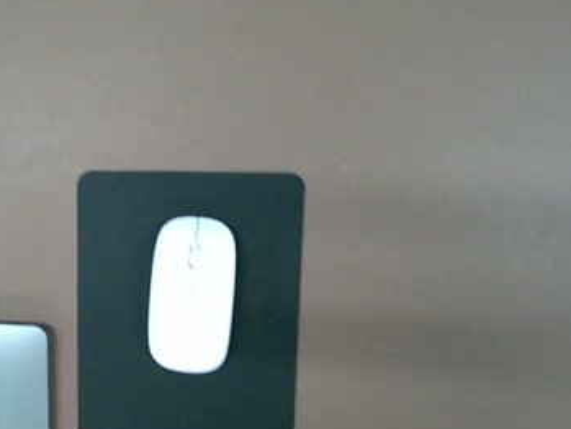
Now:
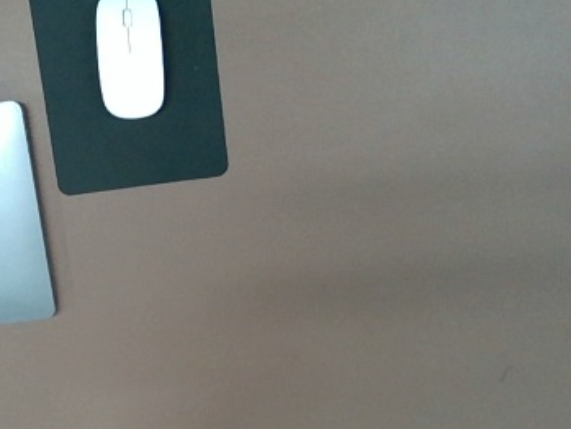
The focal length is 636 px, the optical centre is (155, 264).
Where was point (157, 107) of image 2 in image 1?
[215, 364]
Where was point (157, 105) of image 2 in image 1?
[215, 362]
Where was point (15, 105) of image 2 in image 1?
[40, 332]
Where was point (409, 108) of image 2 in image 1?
[537, 413]
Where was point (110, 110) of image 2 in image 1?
[155, 357]
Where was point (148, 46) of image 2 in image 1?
[215, 294]
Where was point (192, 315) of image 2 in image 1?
out of view
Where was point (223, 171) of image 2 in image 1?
out of view
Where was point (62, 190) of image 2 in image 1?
out of view
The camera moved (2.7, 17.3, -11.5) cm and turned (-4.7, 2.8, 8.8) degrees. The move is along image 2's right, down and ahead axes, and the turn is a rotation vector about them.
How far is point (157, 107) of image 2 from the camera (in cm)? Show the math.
Match in image 1: (215, 364)
Lens distortion: small
With the camera's turn undone = (215, 364) rotated by (4.7, -2.8, -8.8) degrees = (194, 303)
Shift in y = 303 - 107 = 196 px
Pixels from centre = 303 - 264 = 39 px
Depth = (focal length * move down - pixels from centre * move ahead) / shift = (636 * 17.3 - 39 * (-11.5)) / 196 = (11002.8 - (-448.5)) / 196 = 11451.3 / 196 = 58.4 cm
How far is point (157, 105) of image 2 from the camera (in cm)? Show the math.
Match in image 1: (215, 362)
Lens distortion: small
With the camera's turn undone = (215, 362) rotated by (4.7, -2.8, -8.8) degrees = (194, 301)
Shift in y = 301 - 105 = 196 px
Pixels from centre = 301 - 264 = 37 px
Depth = (focal length * move down - pixels from centre * move ahead) / shift = (636 * 17.3 - 37 * (-11.5)) / 196 = (11002.8 - (-425.5)) / 196 = 11428.3 / 196 = 58.3 cm
